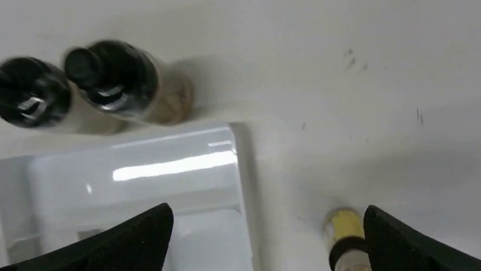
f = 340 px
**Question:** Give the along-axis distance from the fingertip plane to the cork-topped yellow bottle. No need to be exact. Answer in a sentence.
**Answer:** Along the tool axis, the cork-topped yellow bottle sits beyond the tool tip by 64 millimeters.

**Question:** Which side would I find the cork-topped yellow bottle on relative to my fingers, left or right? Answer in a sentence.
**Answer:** In this image, the cork-topped yellow bottle sits on the gripper's right.

